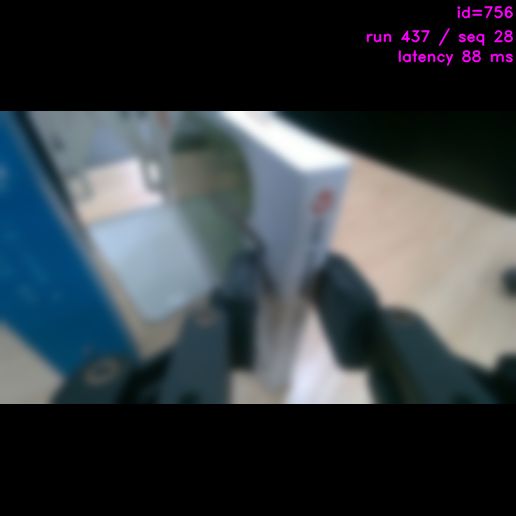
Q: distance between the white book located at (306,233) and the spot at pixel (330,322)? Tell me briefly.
Looks like 3.1 centimetres.
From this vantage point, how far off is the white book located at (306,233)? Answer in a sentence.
I'd estimate 7.6 centimetres.
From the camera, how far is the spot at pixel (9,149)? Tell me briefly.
Close to 6.4 centimetres.
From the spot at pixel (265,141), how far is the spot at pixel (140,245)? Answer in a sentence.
My estimate is 18.7 centimetres.
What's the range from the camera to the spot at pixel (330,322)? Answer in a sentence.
The spot at pixel (330,322) sits about 8.6 centimetres away.
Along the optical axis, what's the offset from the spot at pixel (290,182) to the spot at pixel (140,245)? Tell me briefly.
16.2 centimetres.
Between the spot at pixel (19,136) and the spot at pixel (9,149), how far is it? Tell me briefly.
Estimated: 0.6 centimetres.
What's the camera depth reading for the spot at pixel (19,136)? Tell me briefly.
Approximately 6.9 centimetres.
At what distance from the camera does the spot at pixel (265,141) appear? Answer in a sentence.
The depth is 7.5 centimetres.
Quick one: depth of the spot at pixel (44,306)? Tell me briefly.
Looks like 9.2 centimetres.
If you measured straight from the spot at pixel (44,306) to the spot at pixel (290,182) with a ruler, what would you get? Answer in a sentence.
It comes to 9.0 centimetres.
